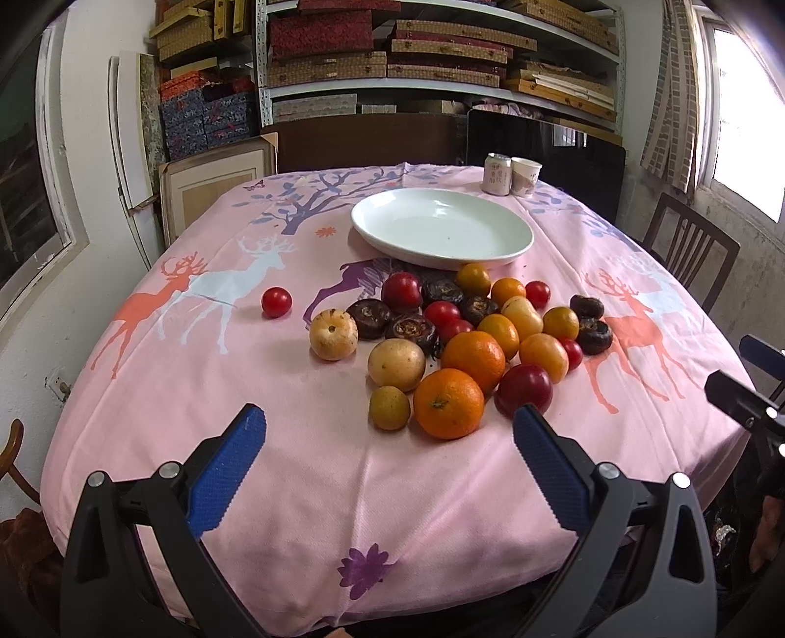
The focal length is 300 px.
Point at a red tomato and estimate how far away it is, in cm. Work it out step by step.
Pixel: (402, 295)
Opposite edges: (381, 295), (419, 290)
Size in pixels = √((419 - 381)² + (295 - 290)²) = 38 px
True size ≈ 3.6 cm
Depth = focal length × true size / size in pixels = 300 × 3.6 / 38 = 28.4 cm
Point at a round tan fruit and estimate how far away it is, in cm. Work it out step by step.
Pixel: (333, 331)
Opposite edges: (327, 309), (338, 359)
Size in pixels = √((338 - 327)² + (359 - 309)²) = 51 px
True size ≈ 4.0 cm
Depth = focal length × true size / size in pixels = 300 × 4.0 / 51 = 23.5 cm
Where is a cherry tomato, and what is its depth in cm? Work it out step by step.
Pixel: (276, 302)
Opposite edges: (271, 287), (280, 316)
Size in pixels = √((280 - 271)² + (316 - 287)²) = 30 px
True size ≈ 3.0 cm
Depth = focal length × true size / size in pixels = 300 × 3.0 / 30 = 30.0 cm
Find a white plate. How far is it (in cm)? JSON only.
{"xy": [423, 226], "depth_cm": 43.3}
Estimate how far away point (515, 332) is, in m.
0.230
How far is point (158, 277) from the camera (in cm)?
33.4
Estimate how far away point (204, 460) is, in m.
0.068
